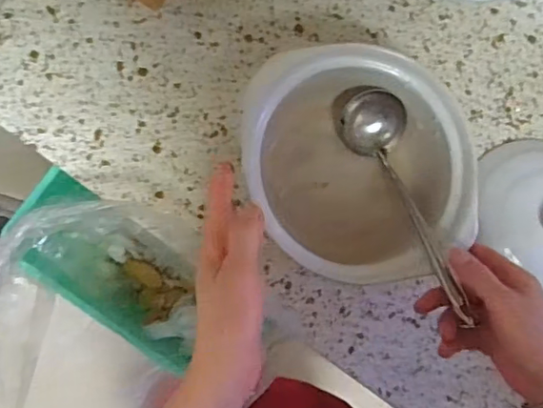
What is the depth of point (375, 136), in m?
0.486
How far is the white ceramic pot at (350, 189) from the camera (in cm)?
52.6
